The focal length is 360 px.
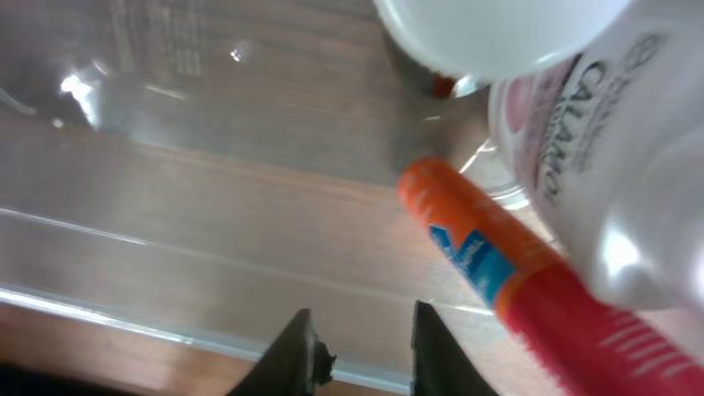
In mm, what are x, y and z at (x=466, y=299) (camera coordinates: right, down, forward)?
(70, 61, 210)

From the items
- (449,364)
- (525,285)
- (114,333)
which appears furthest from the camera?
(114,333)

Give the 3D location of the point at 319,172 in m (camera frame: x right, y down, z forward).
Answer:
(-0.015, -0.013, 0.183)

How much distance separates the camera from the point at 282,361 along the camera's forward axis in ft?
0.214

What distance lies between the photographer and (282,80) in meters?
0.163

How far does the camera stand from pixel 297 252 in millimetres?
212

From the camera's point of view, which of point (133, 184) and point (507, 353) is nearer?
point (133, 184)

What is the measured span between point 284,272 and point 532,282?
6.10 inches

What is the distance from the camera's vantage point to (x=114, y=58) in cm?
16.9

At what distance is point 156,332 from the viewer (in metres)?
0.274

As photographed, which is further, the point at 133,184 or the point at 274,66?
the point at 133,184

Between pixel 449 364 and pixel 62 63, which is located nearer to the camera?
pixel 449 364

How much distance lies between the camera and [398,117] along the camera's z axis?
16.3 centimetres

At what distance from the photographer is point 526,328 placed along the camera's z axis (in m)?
0.096

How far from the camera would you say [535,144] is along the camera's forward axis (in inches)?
3.77

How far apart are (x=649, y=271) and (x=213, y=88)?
0.171 metres

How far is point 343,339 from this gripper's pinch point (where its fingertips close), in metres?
0.161

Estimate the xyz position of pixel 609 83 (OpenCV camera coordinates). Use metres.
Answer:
(0.050, -0.022, 0.068)

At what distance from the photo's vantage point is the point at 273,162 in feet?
0.604

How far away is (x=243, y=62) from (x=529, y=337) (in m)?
0.153

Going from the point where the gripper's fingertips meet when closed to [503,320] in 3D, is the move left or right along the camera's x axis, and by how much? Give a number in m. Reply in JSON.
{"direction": "right", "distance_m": 0.046}

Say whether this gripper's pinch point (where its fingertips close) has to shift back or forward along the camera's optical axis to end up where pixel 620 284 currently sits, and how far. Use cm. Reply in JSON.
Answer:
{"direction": "back", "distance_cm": 2.4}

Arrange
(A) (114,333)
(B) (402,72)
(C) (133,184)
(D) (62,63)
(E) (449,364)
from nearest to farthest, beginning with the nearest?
(E) (449,364) < (B) (402,72) < (D) (62,63) < (C) (133,184) < (A) (114,333)

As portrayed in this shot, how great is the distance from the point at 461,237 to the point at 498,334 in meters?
0.134

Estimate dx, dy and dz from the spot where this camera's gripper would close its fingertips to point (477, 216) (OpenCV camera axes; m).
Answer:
(0.044, -0.028, 0.026)

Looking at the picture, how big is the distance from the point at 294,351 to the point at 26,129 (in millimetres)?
223
